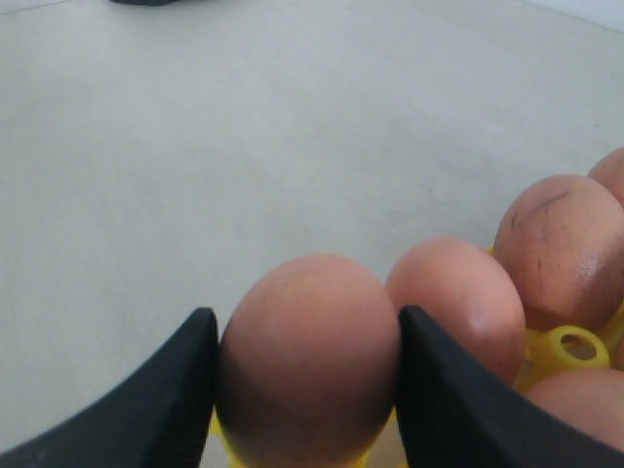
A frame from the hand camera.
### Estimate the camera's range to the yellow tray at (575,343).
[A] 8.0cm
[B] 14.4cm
[B] 14.4cm

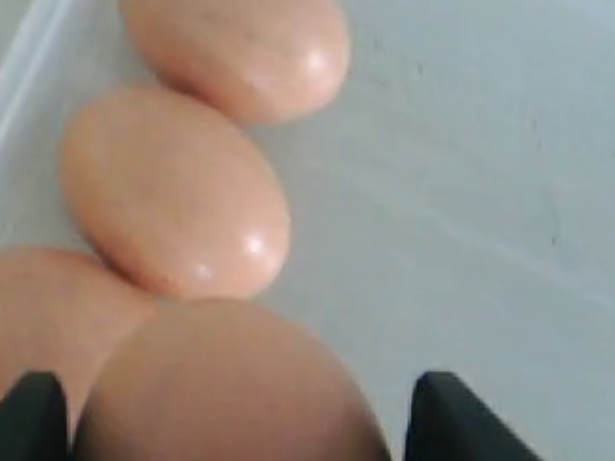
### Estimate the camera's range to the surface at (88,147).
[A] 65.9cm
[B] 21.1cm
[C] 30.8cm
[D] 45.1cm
[B] 21.1cm

